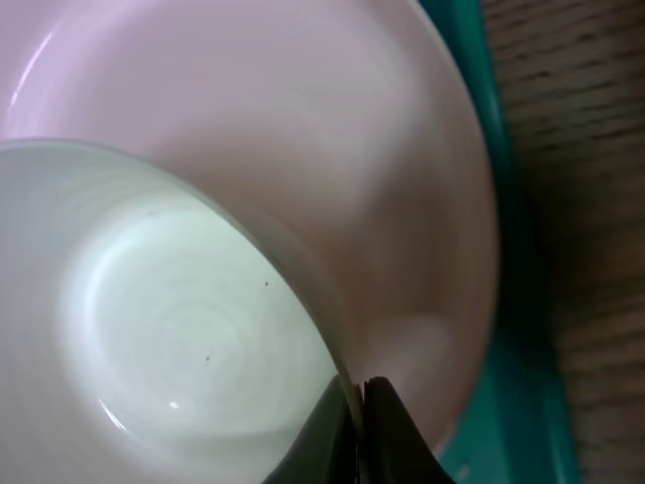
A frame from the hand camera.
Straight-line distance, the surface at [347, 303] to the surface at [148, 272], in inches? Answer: Roughly 2.4 in
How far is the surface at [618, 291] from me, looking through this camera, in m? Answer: Roughly 0.101 m
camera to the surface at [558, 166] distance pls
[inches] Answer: Roughly 4.1 in
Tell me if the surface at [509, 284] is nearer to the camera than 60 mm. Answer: No
